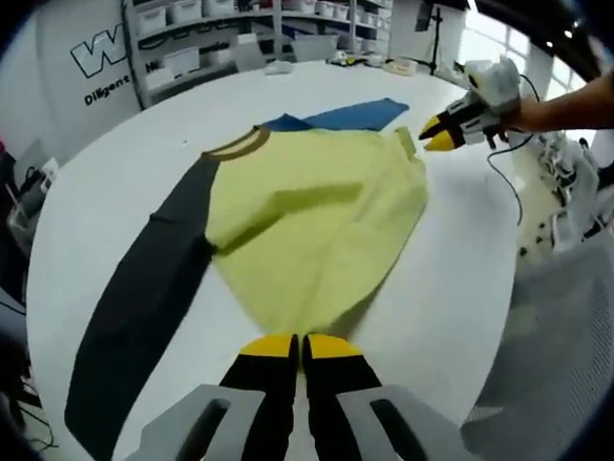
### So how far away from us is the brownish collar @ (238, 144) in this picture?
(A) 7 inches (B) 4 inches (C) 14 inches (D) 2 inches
C

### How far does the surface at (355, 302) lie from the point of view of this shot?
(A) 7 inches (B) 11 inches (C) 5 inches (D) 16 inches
A

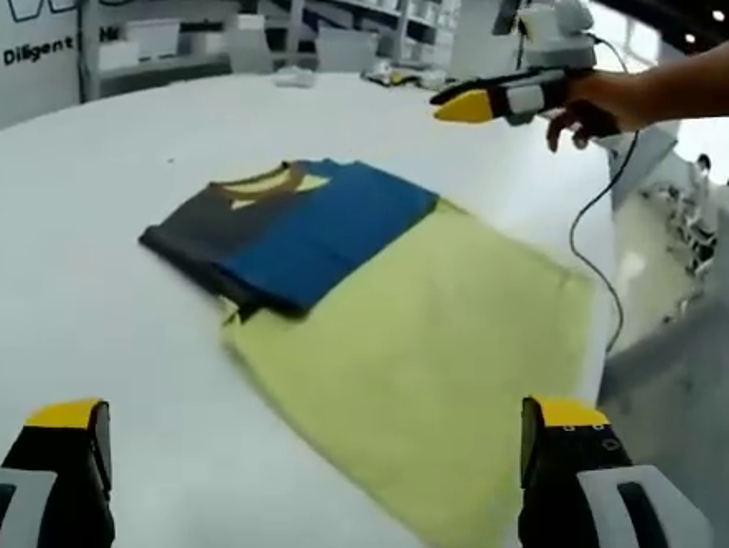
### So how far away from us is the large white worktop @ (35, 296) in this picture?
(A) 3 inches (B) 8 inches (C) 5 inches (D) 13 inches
B

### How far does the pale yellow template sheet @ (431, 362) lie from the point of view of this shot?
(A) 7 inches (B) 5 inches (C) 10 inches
C

